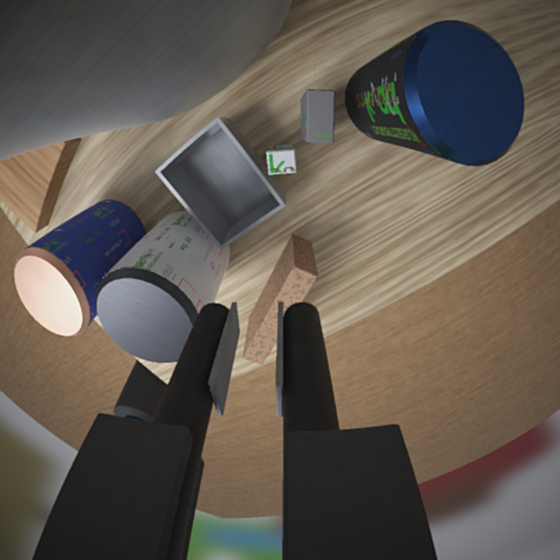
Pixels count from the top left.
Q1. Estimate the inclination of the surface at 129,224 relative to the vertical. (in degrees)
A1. 0°

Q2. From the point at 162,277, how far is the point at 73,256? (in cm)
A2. 7 centimetres

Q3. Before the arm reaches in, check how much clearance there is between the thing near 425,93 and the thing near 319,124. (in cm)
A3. 2 centimetres

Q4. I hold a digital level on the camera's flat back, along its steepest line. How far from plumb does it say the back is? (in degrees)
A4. 59°

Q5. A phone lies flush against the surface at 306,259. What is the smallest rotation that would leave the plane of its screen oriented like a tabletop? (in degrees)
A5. 90°

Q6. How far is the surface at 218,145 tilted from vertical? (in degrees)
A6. 90°

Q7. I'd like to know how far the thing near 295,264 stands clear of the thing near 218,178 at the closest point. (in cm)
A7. 3 centimetres

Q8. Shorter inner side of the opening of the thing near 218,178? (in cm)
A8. 5 centimetres

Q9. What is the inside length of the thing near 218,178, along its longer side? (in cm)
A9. 7 centimetres

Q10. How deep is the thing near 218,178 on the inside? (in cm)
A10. 4 centimetres

